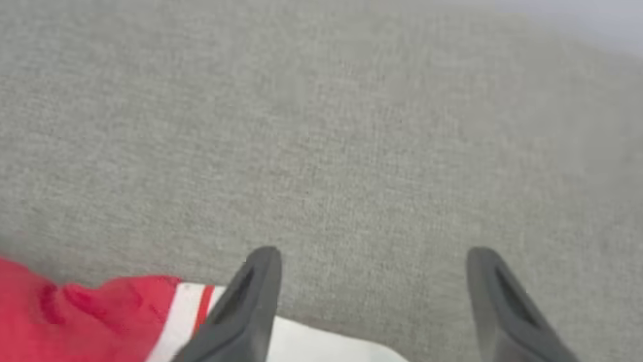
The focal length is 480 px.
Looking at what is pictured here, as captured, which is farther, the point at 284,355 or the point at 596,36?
the point at 596,36

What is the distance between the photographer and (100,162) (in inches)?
8.17

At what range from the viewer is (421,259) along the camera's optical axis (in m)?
0.205

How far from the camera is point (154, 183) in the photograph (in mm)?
206

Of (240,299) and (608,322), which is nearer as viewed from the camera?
(240,299)

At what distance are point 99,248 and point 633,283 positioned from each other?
24.4 centimetres

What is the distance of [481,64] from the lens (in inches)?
10.76

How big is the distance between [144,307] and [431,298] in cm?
11.3

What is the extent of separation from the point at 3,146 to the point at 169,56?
0.081 meters

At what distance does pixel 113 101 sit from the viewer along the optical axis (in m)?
0.223

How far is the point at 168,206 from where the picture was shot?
20.1cm

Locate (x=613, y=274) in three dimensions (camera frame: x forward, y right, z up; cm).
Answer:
(21.7, 14.4, -4.6)

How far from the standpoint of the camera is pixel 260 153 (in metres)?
0.220

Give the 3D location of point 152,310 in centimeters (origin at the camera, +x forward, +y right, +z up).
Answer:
(16.1, -5.7, -4.4)

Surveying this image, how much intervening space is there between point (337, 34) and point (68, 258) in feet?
0.560

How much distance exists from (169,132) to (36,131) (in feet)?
0.173

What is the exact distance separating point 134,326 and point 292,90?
0.442ft

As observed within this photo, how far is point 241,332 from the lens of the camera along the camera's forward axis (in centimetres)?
8.2

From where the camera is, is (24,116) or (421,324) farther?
(24,116)

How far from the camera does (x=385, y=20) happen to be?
27.9 centimetres

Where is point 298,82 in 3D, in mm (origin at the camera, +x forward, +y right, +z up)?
(244, -11, 49)

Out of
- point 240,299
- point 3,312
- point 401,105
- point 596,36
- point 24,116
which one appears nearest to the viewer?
point 240,299

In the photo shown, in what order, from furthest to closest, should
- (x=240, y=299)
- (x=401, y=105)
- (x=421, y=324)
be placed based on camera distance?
(x=401, y=105) > (x=421, y=324) > (x=240, y=299)
